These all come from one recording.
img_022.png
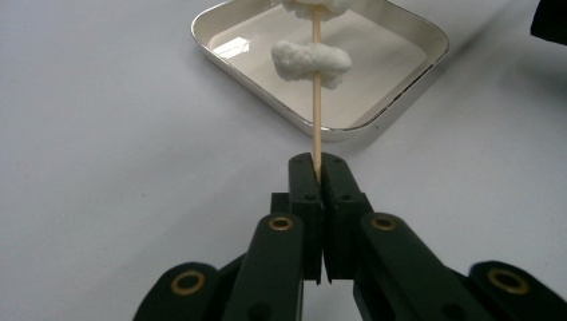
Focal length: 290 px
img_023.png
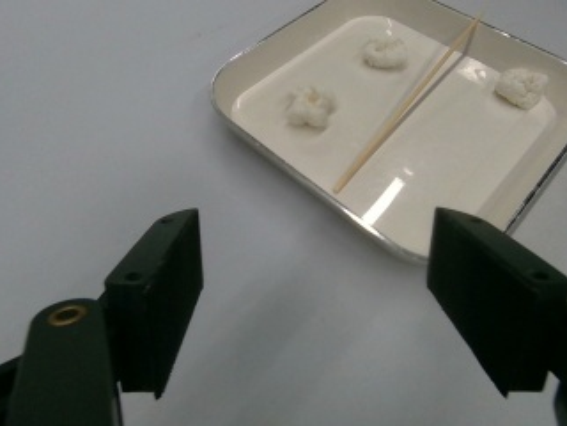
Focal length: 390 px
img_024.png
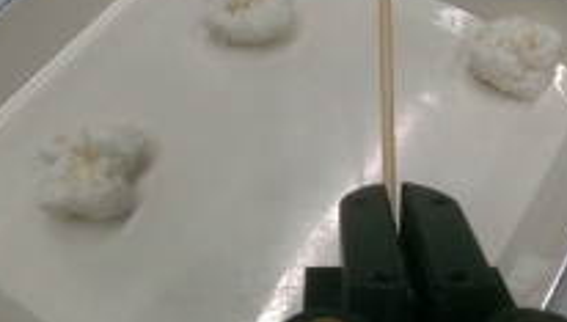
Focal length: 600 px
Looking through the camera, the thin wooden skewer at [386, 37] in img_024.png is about 167 mm away.
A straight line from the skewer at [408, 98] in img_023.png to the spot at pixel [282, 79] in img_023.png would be 69 mm long.
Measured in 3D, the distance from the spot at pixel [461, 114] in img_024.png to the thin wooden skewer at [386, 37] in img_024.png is 30 mm.
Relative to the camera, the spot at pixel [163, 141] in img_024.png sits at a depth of 159 mm.
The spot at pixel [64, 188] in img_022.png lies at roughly 150 mm from the camera.
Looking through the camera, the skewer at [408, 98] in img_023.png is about 208 mm away.
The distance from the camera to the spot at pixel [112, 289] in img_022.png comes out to 125 mm.
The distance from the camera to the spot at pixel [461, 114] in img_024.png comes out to 158 mm.
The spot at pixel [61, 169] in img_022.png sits 156 mm from the camera.
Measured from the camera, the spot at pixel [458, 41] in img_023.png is 227 mm away.
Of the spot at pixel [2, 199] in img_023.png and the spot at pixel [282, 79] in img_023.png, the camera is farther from the spot at pixel [282, 79] in img_023.png.
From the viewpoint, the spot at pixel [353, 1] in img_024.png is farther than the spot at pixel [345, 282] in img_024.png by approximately 101 mm.
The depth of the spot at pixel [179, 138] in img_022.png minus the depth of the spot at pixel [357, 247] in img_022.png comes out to 100 mm.
